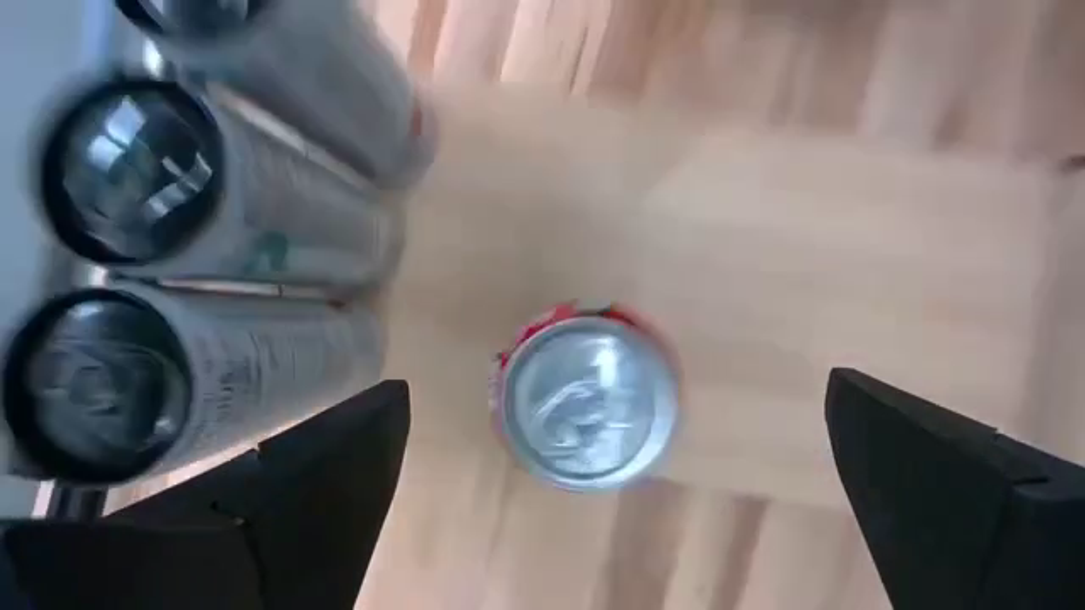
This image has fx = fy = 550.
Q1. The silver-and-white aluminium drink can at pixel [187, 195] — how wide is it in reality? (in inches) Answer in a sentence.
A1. The physical width of the silver-and-white aluminium drink can at pixel [187, 195] comes out to 2.2 inches.

